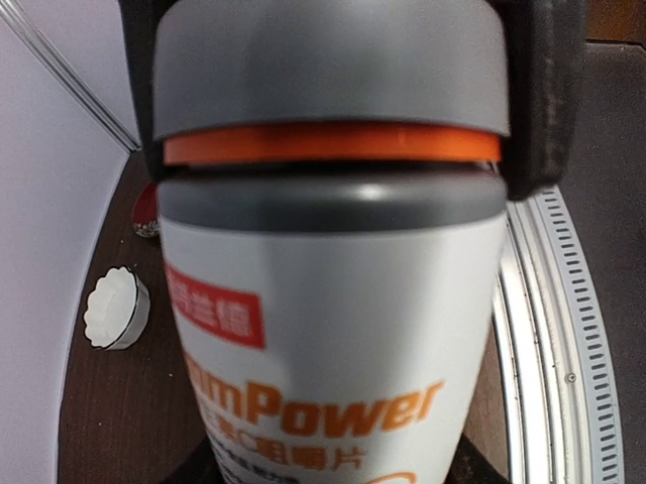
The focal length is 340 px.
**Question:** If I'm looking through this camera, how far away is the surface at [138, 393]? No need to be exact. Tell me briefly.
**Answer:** Maybe 413 millimetres.

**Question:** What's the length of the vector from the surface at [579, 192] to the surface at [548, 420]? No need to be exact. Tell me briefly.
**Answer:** Around 287 millimetres.

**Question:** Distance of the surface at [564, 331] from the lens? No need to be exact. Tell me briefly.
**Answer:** 299 millimetres.

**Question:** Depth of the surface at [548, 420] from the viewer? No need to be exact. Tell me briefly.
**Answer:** Depth: 265 millimetres.

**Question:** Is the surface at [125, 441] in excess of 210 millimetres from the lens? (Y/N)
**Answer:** Y

